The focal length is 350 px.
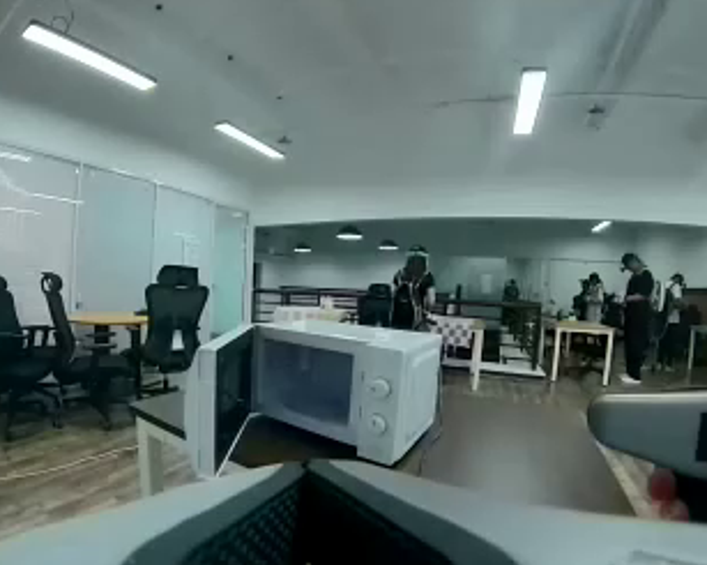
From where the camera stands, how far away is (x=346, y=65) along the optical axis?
3.74 metres

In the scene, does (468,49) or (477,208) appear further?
(477,208)

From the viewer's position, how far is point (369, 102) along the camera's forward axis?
454.5 cm

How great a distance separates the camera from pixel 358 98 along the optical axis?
4.45 m

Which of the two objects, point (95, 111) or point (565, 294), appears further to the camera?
point (565, 294)

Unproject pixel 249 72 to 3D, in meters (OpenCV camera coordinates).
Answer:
(-1.187, -2.589, 3.778)

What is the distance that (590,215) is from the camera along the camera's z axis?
436.8 cm

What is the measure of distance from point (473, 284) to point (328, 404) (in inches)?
231.70

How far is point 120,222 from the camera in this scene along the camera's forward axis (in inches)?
136.92

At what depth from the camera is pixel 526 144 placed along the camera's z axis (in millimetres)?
4591

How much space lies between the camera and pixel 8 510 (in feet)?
3.11

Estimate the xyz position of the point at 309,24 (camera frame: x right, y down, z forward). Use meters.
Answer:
(-0.353, -2.584, 3.030)

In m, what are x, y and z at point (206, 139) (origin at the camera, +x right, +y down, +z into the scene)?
(-2.147, -2.180, 4.712)

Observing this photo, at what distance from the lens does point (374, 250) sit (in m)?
6.51

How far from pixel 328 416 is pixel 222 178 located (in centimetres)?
514.7

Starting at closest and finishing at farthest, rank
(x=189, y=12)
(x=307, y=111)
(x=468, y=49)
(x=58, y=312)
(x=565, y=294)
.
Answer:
(x=58, y=312) < (x=189, y=12) < (x=468, y=49) < (x=307, y=111) < (x=565, y=294)

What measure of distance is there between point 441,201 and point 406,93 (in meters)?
1.58

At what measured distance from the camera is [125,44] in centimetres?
275.5

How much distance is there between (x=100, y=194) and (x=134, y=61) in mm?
1566

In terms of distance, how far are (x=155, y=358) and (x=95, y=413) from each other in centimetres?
73.7

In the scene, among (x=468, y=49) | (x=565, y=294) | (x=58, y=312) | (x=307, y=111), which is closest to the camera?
(x=58, y=312)

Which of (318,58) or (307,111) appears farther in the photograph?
(307,111)

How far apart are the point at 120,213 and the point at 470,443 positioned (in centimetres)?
418.8
